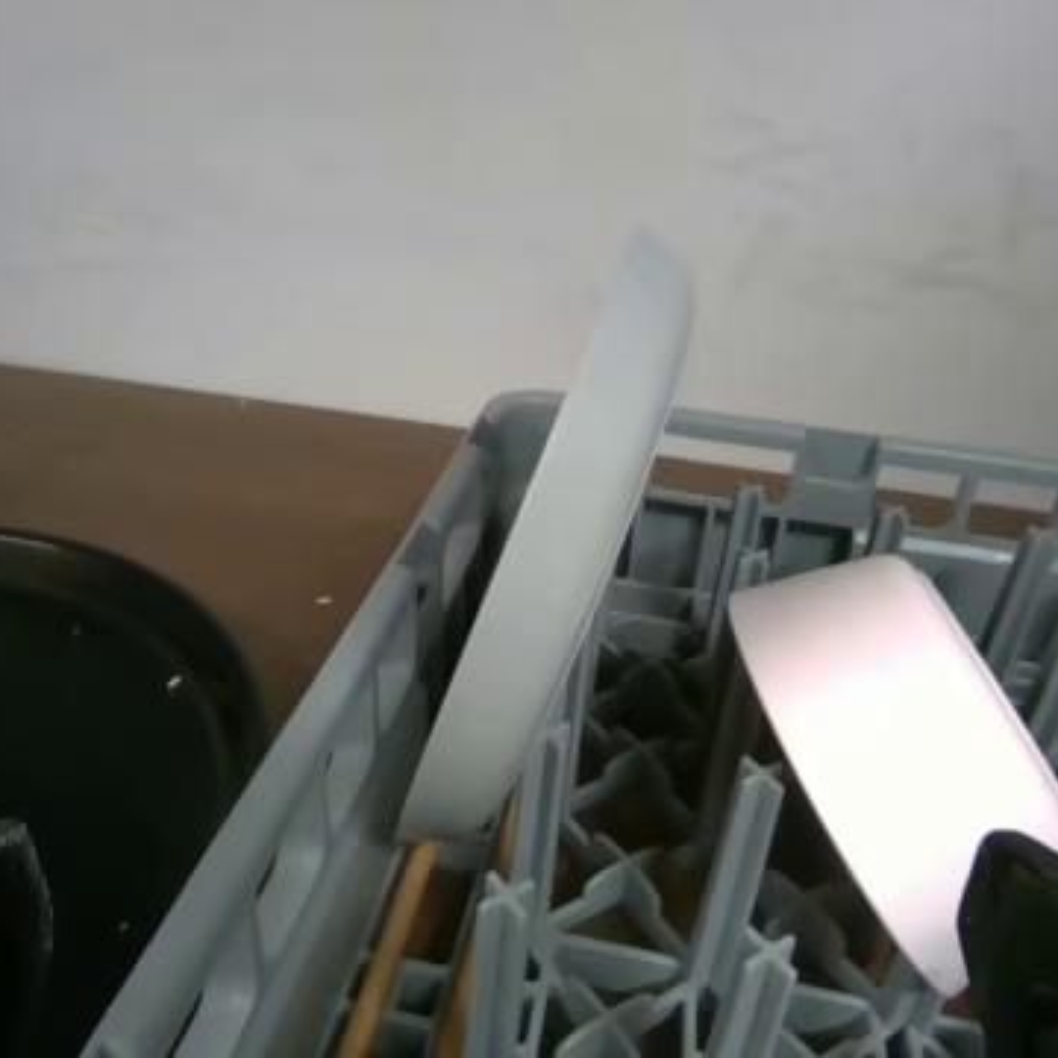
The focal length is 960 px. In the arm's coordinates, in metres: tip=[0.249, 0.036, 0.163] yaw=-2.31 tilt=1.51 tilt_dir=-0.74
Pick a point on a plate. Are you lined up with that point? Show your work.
Plate: pixel (559, 530)
Where the gripper would land if lowered vertically: below the image
Offset right in the image ≈ 0.015 m
Offset up in the image ≈ 0.120 m
Image right, in the arm's axes = (cos(yaw), sin(yaw)) = (cos(-2.31), sin(-2.31)) = (-0.674, -0.739)
Image up, in the arm's axes = (-sin(yaw), cos(yaw)) = (0.739, -0.674)
Move = offset right × image right + offset up × image up = 0.015 × (-0.674, -0.739) + 0.120 × (0.739, -0.674) = (0.079, -0.092) m
Goal = tip + move = (0.249, 0.036) + (0.079, -0.092) = (0.328, -0.056) m
Distance to move = √(0.079² + (-0.092)²) = 0.121 m
Lined up (within 0.02 m)? 0.121 ≥ 0.02, so no
